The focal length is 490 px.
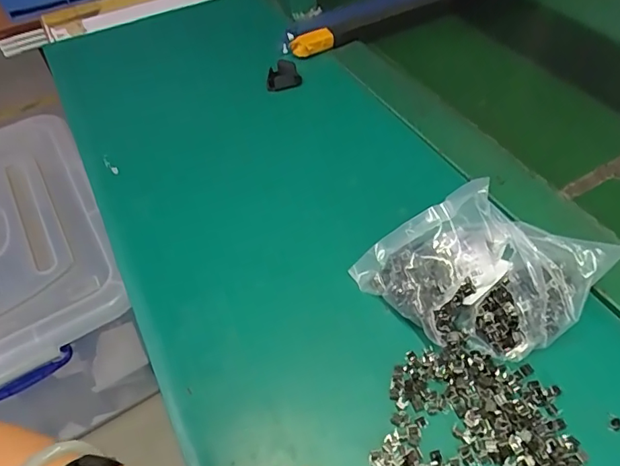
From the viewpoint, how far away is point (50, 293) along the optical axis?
83.6cm

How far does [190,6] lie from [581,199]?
59.0 cm

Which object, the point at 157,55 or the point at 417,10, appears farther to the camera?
the point at 157,55

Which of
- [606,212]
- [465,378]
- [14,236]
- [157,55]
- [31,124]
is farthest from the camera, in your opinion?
[31,124]

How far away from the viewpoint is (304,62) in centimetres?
59.2

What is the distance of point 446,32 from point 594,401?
0.517m

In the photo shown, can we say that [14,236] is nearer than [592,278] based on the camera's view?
No

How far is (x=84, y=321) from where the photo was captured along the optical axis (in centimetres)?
78.0

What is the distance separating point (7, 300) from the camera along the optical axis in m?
0.831

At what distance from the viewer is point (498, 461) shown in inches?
11.17

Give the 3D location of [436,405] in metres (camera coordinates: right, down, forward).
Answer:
(0.080, 0.109, 0.308)

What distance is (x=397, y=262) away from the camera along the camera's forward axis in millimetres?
358

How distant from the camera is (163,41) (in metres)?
0.744

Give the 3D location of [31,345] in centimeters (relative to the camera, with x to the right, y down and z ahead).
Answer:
(-43.4, 17.5, 75.5)

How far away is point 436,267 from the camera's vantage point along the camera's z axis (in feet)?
1.143

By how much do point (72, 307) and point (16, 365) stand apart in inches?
4.58

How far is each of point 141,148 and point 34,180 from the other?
0.309 m

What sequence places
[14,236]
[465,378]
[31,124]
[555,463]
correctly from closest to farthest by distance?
[555,463] → [465,378] → [14,236] → [31,124]

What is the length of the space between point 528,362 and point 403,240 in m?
0.116

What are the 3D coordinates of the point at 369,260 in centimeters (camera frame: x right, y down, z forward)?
(4.6, 2.1, 37.4)

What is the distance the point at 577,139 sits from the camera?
0.786m

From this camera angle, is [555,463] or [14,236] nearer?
[555,463]

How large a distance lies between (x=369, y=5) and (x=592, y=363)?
51.2 cm
